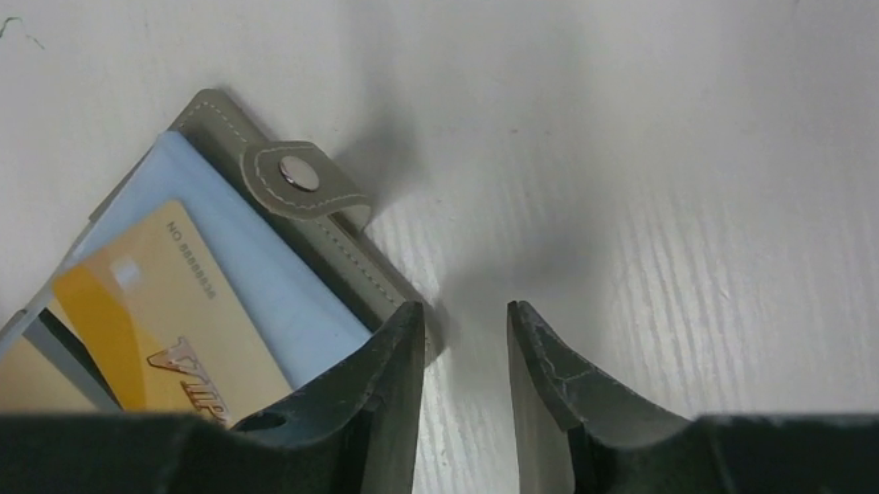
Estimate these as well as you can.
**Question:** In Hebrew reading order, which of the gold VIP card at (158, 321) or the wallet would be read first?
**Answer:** The wallet

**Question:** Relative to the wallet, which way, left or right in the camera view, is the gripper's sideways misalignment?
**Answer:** Right

